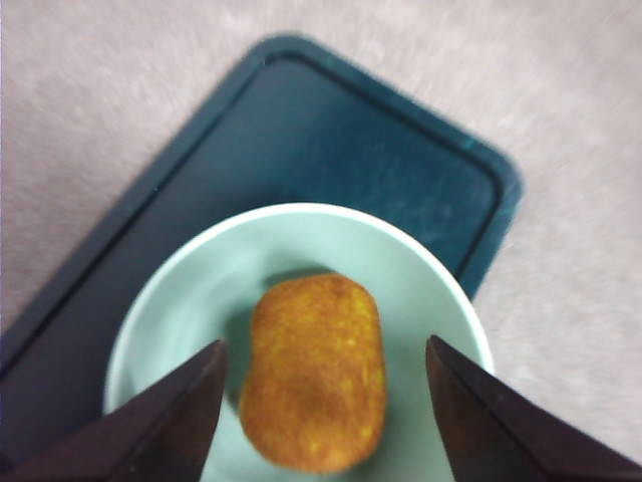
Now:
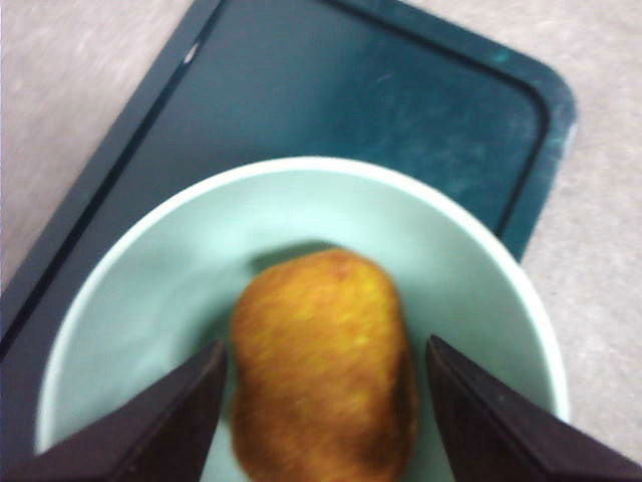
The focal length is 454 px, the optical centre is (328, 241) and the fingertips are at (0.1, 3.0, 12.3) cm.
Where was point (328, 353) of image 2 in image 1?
[325, 349]
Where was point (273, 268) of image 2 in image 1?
[284, 283]
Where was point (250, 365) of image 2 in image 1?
[266, 352]
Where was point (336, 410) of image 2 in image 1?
[328, 391]
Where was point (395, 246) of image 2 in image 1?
[379, 276]
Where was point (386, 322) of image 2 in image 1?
[370, 331]
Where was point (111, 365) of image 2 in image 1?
[157, 344]
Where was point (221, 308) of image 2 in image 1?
[240, 308]
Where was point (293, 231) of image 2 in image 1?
[299, 257]
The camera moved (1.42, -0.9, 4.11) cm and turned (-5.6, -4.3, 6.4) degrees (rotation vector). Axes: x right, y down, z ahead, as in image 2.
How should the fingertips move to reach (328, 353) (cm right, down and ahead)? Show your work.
Match in image 1: (325, 349)
Lens distortion: small
Without the rotation = (325, 349) rotated by (5.6, 4.3, -6.4) degrees = (368, 301)
Disparity in y = 301 - 353 = -52 px
Pixels from centre = 301 - 241 = 60 px
Depth = (focal length * move down - pixels from centre * move ahead) / disparity = (454 * (-0.9) - 60 * 4.11) / (-52) = (-408.6 - 246.6) / (-52) = -655.2 / (-52) = 12.6 cm
Right of the camera = (x - centre x) * depth / focal length = (328 - 328) * 12.6 / 454 = 0.0 cm
Down from the camera = (y - centre y) * depth / focal length = (353 - 241) * 12.6 / 454 = 3.1 cm
From the fingertips = (right, down, depth) - fingertips = (0.0, 3.1, 12.6) - (0.1, 3.0, 12.3) = (-0.1, 0.1, 0.3) cm
Between the fingers? yes
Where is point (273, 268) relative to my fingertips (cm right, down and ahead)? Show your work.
Match in image 1: (284, 283)
Lens distortion: small
Without the rotation = (284, 283) rotated by (5.6, 4.3, -6.4) degrees = (321, 241)
Disparity in x = 321 - 273 = 48 px
Pixels from centre = 321 - 328 = -7 px
Depth = (focal length * move right - pixels from centre * move ahead) / disparity = (454 * 1.42 - (-7) * 4.11) / 48 = (644.68 - (-28.77)) / 48 = 673.45 / 48 = 14.0 cm
Right of the camera = (x - centre x) * depth / focal length = (273 - 328) * 14.0 / 454 = -1.7 cm
Down from the camera = (y - centre y) * depth / focal length = (268 - 241) * 14.0 / 454 = 0.8 cm
From the fingertips = (right, down, depth) - fingertips = (-1.7, 0.8, 14.0) - (0.1, 3.0, 12.3) = (-1.8, -2.2, 1.7) cm
Between the fingers? no
